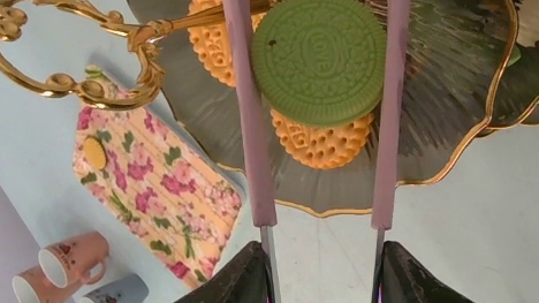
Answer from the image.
if the hand moves 6 centimetres straight ahead, does it still fall short of the yellow biscuit seen at (323, 146)
a: Yes
b: No
b
